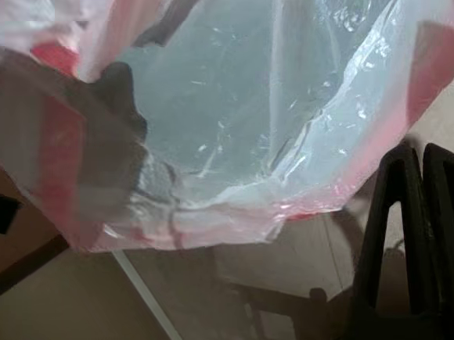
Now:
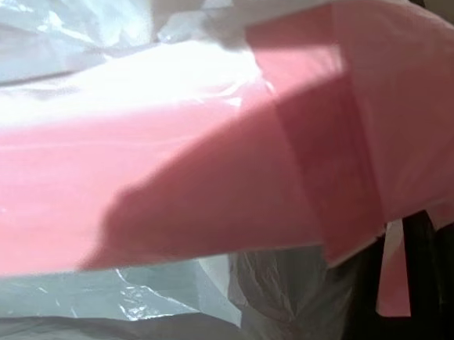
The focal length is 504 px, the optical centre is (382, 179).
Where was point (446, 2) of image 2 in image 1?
out of view
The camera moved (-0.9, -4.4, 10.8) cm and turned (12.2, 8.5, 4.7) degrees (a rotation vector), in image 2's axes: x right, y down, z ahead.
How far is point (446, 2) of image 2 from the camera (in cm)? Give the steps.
Match in image 1: out of view, so can't triangulate
Depth ≈ 33.0 cm
